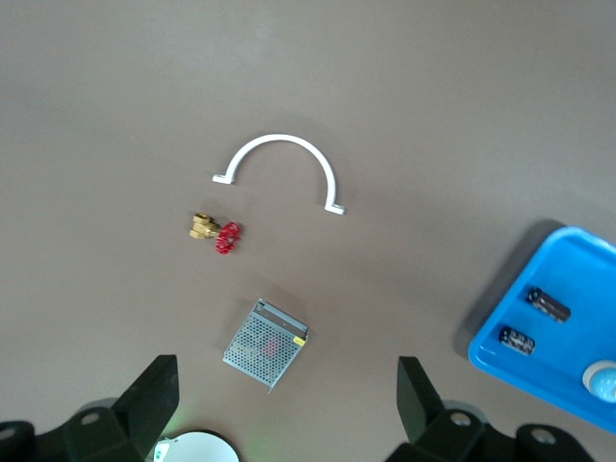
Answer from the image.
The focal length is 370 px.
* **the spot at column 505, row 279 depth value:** 59.0 cm.
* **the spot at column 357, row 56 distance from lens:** 51.6 cm.
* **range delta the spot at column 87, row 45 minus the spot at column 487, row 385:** -10.9 cm.
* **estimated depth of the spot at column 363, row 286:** 60.8 cm.
